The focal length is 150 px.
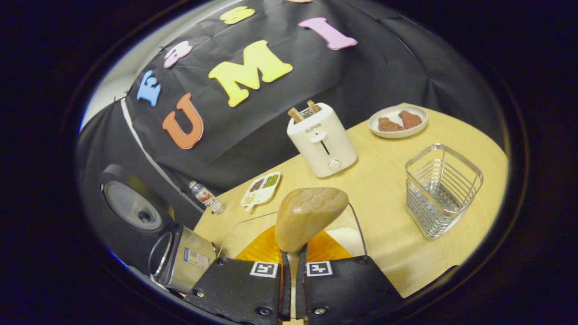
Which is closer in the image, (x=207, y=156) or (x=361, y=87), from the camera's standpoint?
(x=361, y=87)

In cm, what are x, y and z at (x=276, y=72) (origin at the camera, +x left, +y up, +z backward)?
(6.4, 46.1, -51.2)

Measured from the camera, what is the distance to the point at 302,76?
1.665 ft

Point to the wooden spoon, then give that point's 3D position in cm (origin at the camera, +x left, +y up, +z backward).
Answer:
(309, 217), at (-1.1, -3.3, -7.6)

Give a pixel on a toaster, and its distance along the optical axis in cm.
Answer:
(321, 142), 31.2 cm

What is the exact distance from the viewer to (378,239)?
6.58 inches

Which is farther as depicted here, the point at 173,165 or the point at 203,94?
the point at 173,165

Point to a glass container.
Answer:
(356, 225)

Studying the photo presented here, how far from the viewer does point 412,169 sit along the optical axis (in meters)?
0.231

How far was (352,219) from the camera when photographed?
0.228m

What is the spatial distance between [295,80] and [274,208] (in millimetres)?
571

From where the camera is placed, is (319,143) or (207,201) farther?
(207,201)

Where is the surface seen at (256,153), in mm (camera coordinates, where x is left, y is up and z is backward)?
(166, 65, -683)

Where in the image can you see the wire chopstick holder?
[440, 189]

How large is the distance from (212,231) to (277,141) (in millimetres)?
529

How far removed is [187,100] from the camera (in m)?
0.562

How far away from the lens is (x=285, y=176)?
0.525 metres

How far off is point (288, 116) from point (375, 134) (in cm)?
37.0

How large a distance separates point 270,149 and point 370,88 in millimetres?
581

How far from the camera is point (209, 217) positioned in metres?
0.585

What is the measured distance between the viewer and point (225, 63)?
0.493 meters
